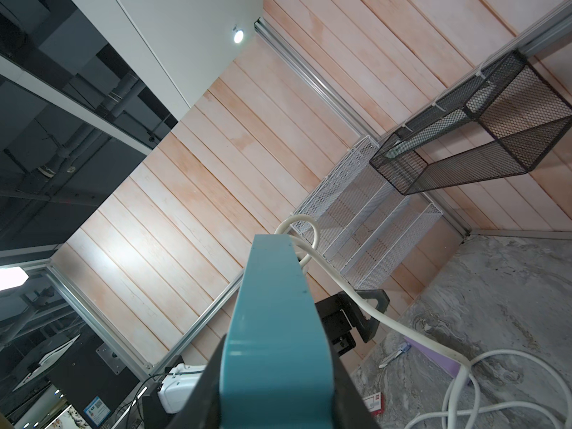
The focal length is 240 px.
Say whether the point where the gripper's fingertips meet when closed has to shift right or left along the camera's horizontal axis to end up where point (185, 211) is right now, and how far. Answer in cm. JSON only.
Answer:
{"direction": "left", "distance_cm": 33.6}

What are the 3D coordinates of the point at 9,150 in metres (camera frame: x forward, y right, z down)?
(1.709, -2.084, -0.450)

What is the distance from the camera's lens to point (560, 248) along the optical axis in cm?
52.1

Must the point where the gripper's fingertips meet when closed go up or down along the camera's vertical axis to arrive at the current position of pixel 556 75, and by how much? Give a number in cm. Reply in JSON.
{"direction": "up", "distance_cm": 25.3}

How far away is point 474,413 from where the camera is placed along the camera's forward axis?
0.402 meters

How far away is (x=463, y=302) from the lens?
2.004 ft

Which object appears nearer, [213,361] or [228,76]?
[213,361]

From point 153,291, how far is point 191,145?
1.551ft

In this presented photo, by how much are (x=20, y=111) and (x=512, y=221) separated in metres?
2.619

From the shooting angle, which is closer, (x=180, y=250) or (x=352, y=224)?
(x=352, y=224)

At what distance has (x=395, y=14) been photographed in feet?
1.649

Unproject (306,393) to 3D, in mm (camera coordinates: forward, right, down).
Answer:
(66, 5, 45)

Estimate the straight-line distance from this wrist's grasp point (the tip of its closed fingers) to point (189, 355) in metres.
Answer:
0.833

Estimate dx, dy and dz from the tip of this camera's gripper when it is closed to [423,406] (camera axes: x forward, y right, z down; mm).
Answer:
(410, 284, 316)

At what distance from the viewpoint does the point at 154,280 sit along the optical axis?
77.8cm

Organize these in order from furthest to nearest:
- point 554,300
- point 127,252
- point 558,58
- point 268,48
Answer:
1. point 268,48
2. point 127,252
3. point 554,300
4. point 558,58

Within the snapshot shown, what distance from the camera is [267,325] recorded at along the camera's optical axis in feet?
0.263

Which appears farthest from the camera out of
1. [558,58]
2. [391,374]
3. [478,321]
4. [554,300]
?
[391,374]

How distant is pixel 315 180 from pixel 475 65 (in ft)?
1.557

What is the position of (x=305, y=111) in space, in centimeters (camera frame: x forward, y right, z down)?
(83.7, 6.6, -33.6)

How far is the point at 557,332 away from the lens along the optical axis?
0.425 m

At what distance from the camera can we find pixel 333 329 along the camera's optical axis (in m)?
0.309

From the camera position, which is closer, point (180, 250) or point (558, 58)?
point (558, 58)

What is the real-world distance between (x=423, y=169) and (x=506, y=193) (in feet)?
0.631

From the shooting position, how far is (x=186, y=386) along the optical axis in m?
0.411

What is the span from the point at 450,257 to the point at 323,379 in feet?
3.076

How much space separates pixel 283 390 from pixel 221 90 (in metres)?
0.901
